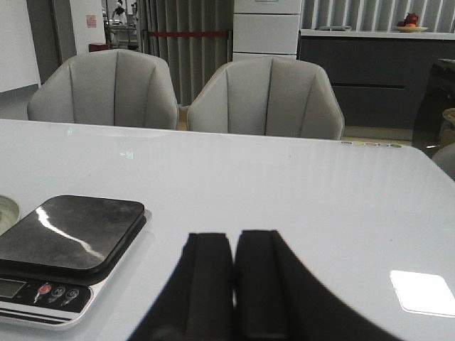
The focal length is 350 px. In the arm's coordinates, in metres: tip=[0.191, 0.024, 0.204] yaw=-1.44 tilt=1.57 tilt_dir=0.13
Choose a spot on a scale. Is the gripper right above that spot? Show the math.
Scale: pixel (60, 255)
Spot straight below the gripper: (234, 258)
Error right in the image ≈ -0.179 m
Error up in the image ≈ 0.212 m
Image right, in the arm's axes = (cos(yaw), sin(yaw)) = (cos(-1.44), sin(-1.44)) = (0.130, -0.991)
Image up, in the arm's axes = (-sin(yaw), cos(yaw)) = (0.991, 0.130)
Move = error right × image right + error up × image up = -0.179 × (0.130, -0.991) + 0.212 × (0.991, 0.130) = (0.187, 0.205) m
Target = tip + move = (0.191, 0.024) + (0.187, 0.205) = (0.378, 0.229) m
Length of the move = √(0.187² + 0.205²) = 0.277 m
Lined up (within 0.02 m)? 0.277 ≥ 0.02, so no
